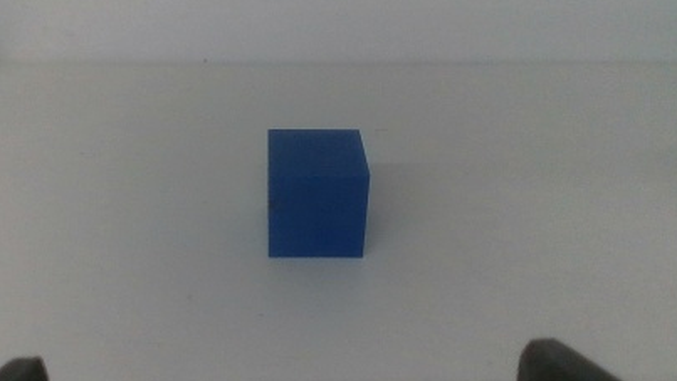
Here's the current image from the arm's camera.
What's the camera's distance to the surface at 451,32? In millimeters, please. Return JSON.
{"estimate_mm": 631}
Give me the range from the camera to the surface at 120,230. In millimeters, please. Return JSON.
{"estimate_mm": 411}
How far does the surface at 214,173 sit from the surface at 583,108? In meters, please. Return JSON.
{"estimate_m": 0.284}
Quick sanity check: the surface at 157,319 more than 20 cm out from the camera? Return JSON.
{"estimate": true}
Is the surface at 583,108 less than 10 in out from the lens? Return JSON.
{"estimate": false}
